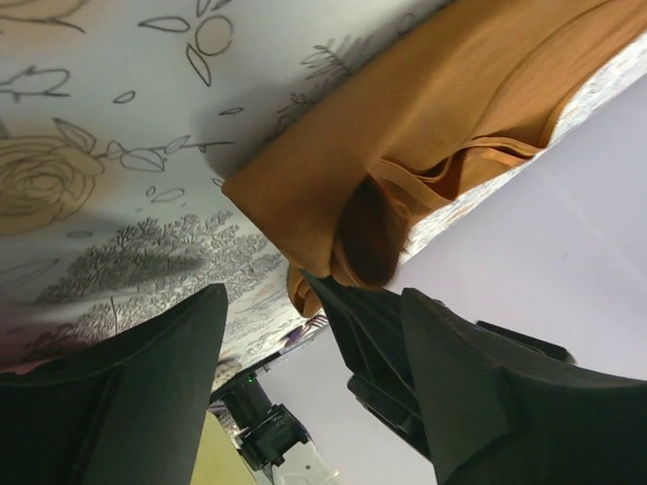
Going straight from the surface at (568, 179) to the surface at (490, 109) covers 55.7 cm.
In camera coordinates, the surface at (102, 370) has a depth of 7.0 cm.
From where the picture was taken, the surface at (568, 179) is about 64.2 cm away.
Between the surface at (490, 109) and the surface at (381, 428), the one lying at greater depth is the surface at (381, 428).
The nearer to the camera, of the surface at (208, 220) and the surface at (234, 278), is the surface at (208, 220).
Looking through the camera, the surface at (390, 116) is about 10.6 cm away.
